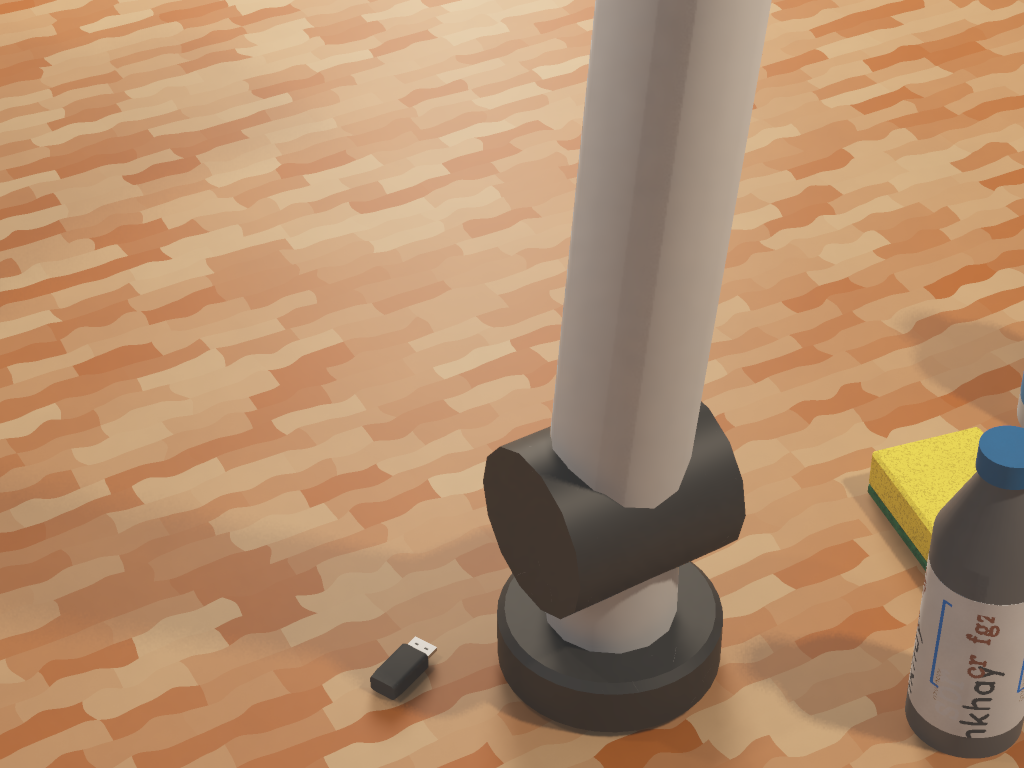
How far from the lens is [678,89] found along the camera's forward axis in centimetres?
79.1

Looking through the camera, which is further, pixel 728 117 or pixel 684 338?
pixel 684 338

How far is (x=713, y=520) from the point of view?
3.229ft

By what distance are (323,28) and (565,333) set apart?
761 mm

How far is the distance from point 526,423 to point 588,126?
410mm

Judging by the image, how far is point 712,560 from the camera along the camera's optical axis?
3.696 feet

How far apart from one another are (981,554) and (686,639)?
16.5 cm

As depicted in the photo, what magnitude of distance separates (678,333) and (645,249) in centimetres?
5.2

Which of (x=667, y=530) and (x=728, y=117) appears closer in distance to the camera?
(x=728, y=117)

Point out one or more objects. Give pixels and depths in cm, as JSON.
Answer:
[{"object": "bottle", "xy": [974, 611], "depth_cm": 95.4}]

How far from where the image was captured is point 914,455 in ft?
3.767

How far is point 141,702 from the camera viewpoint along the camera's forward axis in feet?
3.436

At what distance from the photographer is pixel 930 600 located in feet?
3.200

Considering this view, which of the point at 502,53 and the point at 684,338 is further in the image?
the point at 502,53

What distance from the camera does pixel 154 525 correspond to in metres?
1.153

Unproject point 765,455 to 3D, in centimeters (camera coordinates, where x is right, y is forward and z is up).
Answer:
(14.8, 119.6, -4.2)

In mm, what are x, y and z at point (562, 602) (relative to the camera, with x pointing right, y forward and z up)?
(24, 979, -104)

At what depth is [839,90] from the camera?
1.527 m
